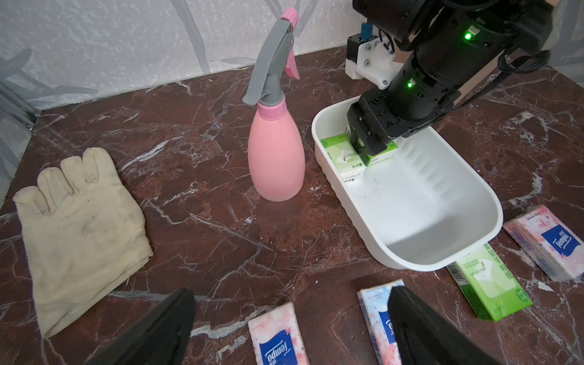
Query: which way to nudge the arm for the cream glove at (80, 214), left or right
Tell me briefly.
Result: Left, judging by the image.
Query: how far to strafe and how far to raise or lower to aim at the box at (374, 297)
Roughly is fine. Tell me briefly.
Result: Jog 4 inches right and 5 inches down.
Query: would 4 inches of forward travel leave the gripper short of the cream glove at (80, 214)
Yes or no?
Result: Yes
Query: Along the direction of approach, how far does the green packet at (493, 292) lie ahead of the tips? Roughly is fine. Tell me briefly.
Result: Roughly 3 inches ahead of the tips.
Query: How far left or right of the fingertips is the green packet at (493, 292)? Roughly is fine. Tell me briefly.
Result: Close to 9 inches right.
Query: Does reaching the pink packet at (278, 345) mean moving the hand left or right? Tell me briefly.
Result: Left, that's it.
Query: Vertically, in the gripper's view, how far is the pink packet at (278, 345) from the jaws' center line? Roughly is fine. Tell me briefly.
Result: Moving 6 inches down aligns it.
